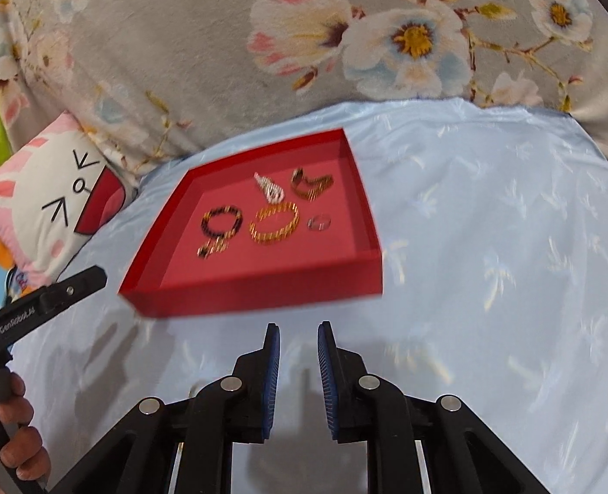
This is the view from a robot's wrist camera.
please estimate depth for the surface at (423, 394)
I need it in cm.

Roughly 14.1 cm.

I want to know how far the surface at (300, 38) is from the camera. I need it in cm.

Roughly 33.2 cm.

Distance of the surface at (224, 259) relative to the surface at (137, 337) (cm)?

Roughly 13.0 cm.

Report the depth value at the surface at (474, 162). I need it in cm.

Roughly 27.9 cm.

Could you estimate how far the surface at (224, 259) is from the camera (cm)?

Roughly 28.3 cm.

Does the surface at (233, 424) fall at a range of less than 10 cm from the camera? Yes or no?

Yes.

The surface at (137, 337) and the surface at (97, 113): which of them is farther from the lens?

The surface at (97, 113).

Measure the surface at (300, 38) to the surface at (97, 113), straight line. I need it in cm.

Roughly 47.7 cm.

